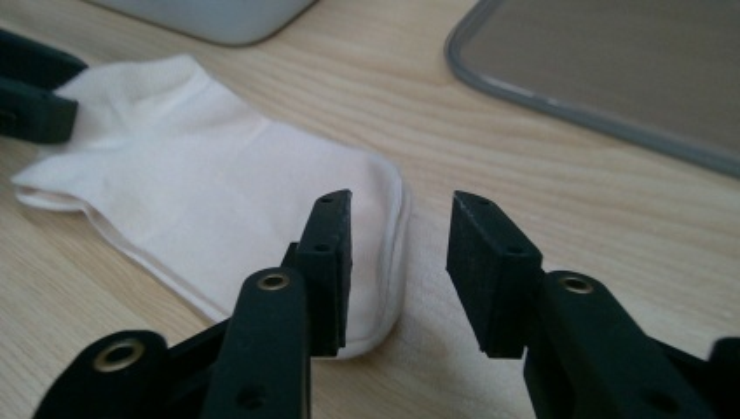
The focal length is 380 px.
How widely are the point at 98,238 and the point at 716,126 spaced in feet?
0.873

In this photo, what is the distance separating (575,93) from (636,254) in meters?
0.086

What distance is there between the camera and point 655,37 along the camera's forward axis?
204mm

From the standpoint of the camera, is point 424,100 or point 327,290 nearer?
point 327,290

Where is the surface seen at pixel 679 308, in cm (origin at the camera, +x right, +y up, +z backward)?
(10.2, -3.3, -12.4)

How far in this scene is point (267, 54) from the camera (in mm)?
221

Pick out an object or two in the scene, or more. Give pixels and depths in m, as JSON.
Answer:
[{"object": "sock", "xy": [219, 201], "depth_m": 0.154}]

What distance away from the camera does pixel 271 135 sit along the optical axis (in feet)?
0.562

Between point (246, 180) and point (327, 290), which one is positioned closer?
point (327, 290)

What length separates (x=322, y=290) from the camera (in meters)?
0.074

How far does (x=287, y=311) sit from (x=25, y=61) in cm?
21.2

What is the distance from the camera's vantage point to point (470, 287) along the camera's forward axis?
84 mm

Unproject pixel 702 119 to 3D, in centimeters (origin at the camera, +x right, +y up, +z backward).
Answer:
(14.9, 4.0, -16.8)

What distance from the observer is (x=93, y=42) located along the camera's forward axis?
0.241 metres

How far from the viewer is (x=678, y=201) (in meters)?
0.147

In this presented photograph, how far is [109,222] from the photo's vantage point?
0.150m

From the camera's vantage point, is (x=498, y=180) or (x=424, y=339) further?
(x=498, y=180)

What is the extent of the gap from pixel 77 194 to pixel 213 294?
0.262 feet
